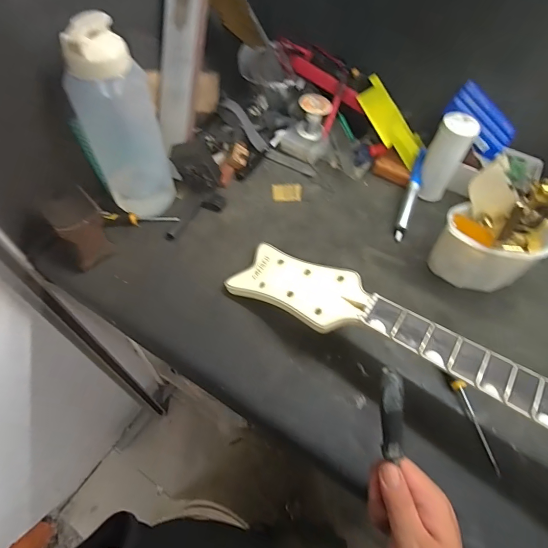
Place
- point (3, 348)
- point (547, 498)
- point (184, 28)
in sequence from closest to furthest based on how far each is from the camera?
point (547, 498) → point (184, 28) → point (3, 348)

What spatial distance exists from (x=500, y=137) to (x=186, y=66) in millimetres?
503

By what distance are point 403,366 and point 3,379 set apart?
657 millimetres

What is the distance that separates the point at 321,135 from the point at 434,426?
0.497 meters

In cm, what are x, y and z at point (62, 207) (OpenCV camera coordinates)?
(-27.8, -8.7, 48.0)

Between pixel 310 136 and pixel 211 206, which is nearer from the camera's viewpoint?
pixel 211 206

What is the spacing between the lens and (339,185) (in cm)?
64.9

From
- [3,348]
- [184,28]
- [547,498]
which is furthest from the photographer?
[3,348]

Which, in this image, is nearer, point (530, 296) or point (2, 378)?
point (530, 296)

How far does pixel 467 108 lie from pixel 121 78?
0.515 m

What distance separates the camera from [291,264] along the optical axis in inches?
20.15

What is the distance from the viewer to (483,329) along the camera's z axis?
51.6 centimetres

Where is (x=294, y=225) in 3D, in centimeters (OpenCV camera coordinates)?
(3.4, -7.9, 59.8)

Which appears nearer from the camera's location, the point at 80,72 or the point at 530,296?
the point at 80,72

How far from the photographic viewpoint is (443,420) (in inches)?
17.36

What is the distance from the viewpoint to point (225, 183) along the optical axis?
24.64 inches

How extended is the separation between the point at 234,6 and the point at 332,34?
192 millimetres

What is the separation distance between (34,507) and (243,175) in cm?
94.8

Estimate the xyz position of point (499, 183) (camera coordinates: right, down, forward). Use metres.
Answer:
(0.284, -0.114, 0.459)

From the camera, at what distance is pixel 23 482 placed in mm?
828

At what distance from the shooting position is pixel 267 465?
0.583m

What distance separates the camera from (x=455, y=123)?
53.4 cm

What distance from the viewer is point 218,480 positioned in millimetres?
583
